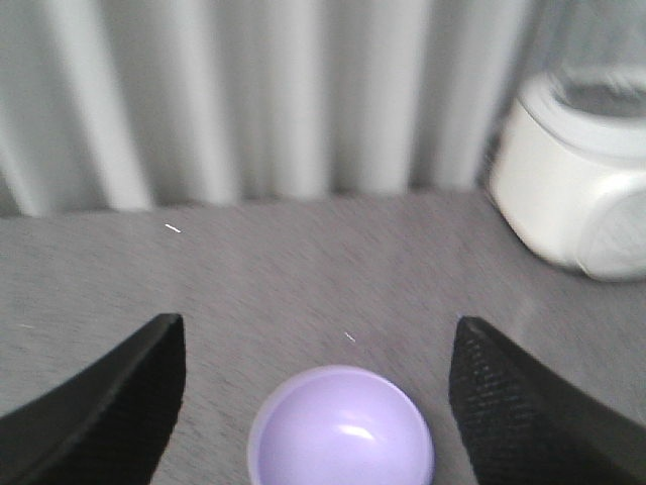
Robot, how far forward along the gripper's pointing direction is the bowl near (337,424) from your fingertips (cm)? Around 24.7 cm
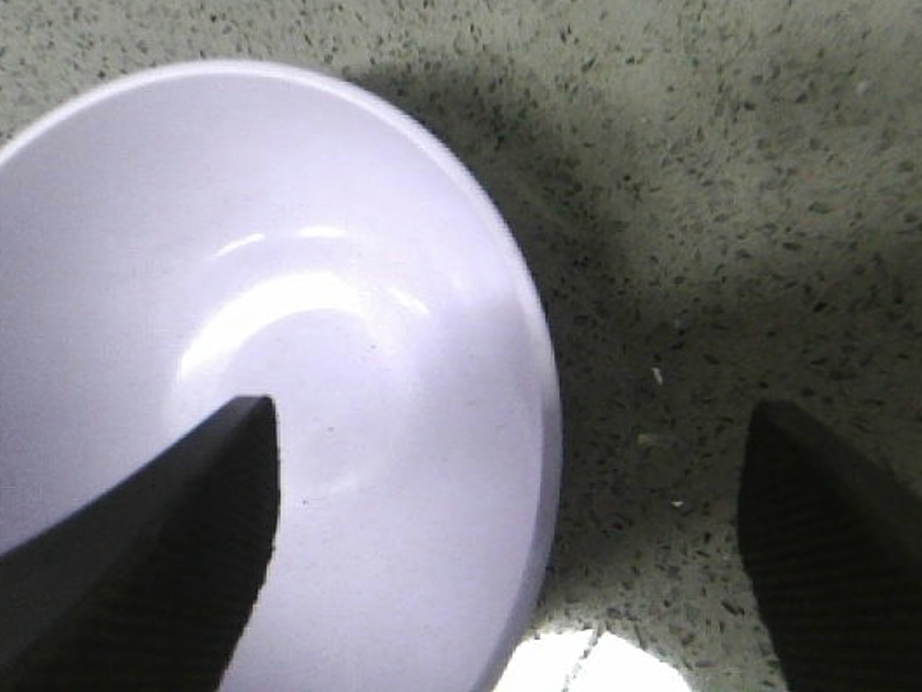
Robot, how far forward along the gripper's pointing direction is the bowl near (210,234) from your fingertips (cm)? Around 7.9 cm
